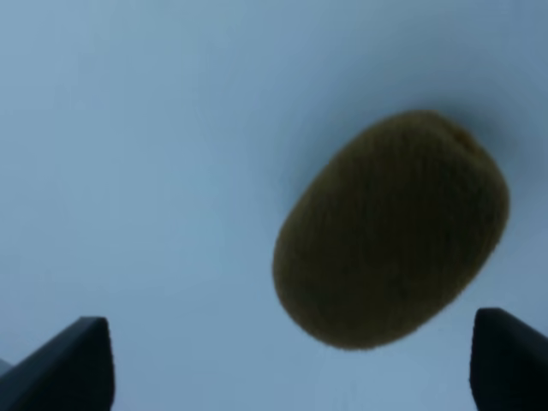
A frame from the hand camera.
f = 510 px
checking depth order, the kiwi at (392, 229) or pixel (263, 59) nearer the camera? kiwi at (392, 229)
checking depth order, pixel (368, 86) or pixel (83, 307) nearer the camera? pixel (368, 86)
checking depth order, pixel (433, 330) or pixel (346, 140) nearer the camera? pixel (346, 140)
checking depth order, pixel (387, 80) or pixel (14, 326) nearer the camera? pixel (387, 80)
